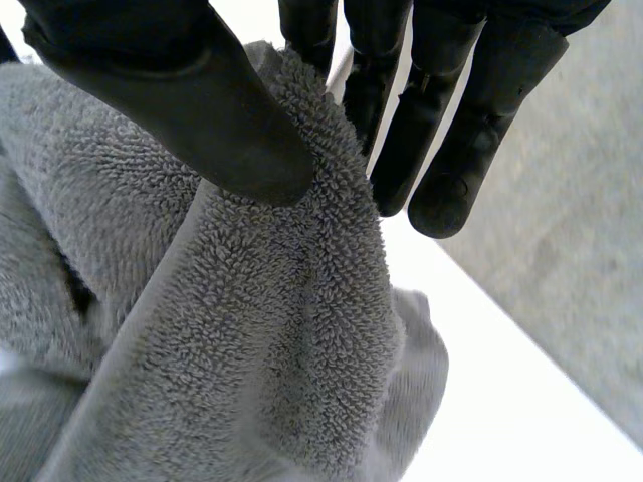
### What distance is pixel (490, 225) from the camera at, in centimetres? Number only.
64.7

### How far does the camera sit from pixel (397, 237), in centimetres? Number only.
64.1

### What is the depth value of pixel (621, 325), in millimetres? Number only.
515

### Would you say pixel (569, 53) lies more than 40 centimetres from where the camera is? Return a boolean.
true

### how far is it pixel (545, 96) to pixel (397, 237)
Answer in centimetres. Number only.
31.1

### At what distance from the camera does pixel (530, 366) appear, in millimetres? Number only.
525

